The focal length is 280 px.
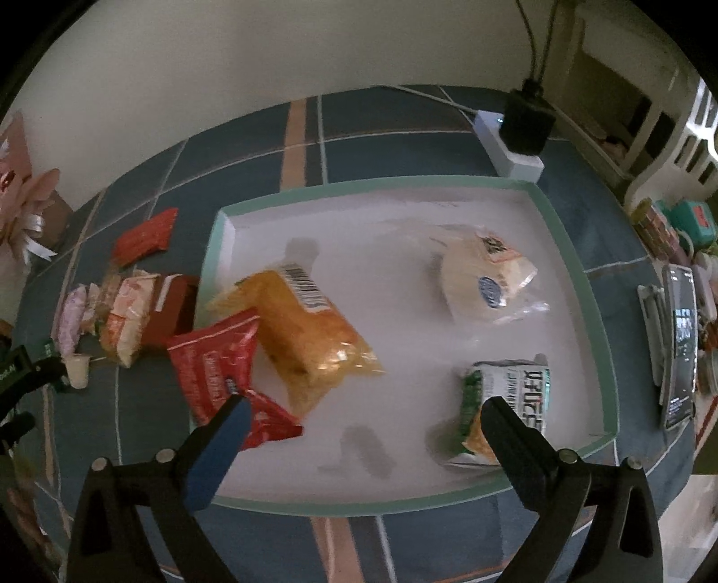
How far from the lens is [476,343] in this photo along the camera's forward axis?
0.596ft

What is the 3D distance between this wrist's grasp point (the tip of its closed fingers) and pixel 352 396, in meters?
0.05

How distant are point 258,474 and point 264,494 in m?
0.01

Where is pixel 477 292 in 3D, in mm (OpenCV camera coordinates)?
(62, -12, 140)

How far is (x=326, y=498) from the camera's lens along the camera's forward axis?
0.497 ft

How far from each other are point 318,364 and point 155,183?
0.41 m

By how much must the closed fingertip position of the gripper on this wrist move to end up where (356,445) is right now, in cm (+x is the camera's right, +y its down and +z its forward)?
(-0.5, 4.8, 3.5)

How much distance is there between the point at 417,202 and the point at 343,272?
0.10 m

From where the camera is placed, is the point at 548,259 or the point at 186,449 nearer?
the point at 186,449

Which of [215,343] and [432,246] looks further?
[432,246]

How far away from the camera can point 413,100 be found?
0.32m

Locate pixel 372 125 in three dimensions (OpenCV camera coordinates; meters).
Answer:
(0.012, -0.241, 0.289)

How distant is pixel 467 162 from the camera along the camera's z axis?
255 mm

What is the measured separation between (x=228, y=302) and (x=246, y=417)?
0.09 metres

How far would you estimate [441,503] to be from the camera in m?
0.12

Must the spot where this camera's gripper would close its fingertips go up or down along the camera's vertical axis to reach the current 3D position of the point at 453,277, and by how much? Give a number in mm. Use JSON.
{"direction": "up", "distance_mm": 59}

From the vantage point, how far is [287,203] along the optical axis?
21.9cm

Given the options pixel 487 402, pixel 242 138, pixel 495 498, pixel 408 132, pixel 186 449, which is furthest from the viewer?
pixel 242 138

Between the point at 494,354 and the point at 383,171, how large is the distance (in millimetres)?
202

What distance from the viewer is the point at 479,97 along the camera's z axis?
0.32m

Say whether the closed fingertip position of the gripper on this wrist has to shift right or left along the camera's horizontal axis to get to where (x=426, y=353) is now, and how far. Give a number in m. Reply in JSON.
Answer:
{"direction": "right", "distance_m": 0.043}

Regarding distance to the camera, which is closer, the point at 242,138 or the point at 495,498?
the point at 495,498

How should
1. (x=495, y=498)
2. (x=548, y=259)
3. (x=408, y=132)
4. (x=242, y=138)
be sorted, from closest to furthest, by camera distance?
1. (x=495, y=498)
2. (x=548, y=259)
3. (x=408, y=132)
4. (x=242, y=138)

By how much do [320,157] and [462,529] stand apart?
14.37 inches

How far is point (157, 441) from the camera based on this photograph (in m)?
0.17

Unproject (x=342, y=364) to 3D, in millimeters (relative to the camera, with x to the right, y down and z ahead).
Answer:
(-11, 26, 147)

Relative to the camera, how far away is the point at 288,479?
6.21 inches
